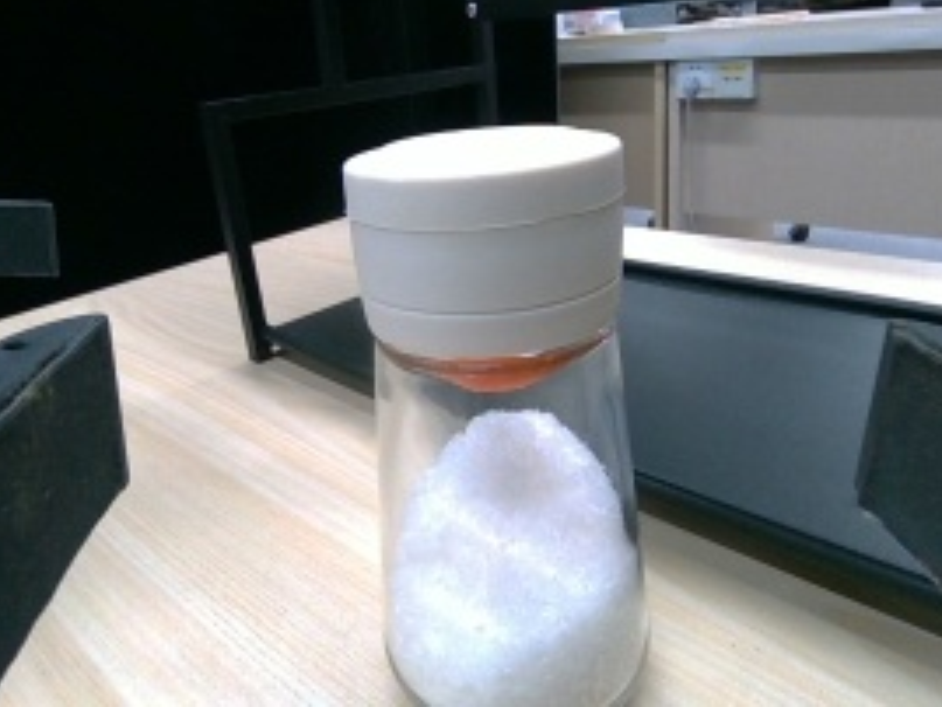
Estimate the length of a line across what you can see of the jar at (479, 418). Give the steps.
Real size ≈ 5.3 cm
Edge pixels: (379, 424), (620, 411)
Size in the image = sqrt((620 - 379)^2 + (424 - 411)^2) = 241 px
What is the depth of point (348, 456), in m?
0.32
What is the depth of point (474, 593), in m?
0.16
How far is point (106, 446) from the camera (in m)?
0.09
